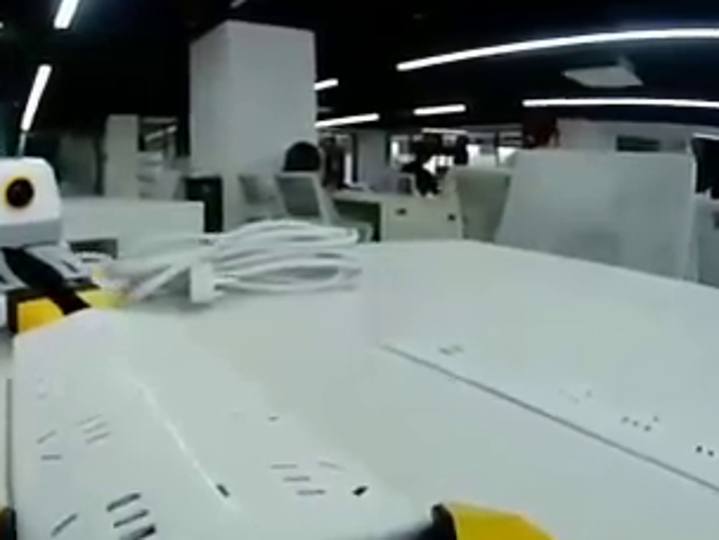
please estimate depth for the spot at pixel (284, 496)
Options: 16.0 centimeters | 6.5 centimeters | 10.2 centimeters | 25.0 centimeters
10.2 centimeters
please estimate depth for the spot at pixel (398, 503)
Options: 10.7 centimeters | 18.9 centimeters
10.7 centimeters
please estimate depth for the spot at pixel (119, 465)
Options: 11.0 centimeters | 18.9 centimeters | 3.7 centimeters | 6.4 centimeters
11.0 centimeters
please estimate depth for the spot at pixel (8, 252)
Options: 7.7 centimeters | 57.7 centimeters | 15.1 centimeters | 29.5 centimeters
29.5 centimeters
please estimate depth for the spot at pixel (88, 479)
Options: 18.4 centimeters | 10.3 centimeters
10.3 centimeters
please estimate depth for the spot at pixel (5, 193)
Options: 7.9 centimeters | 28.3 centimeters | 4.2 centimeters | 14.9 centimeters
28.3 centimeters
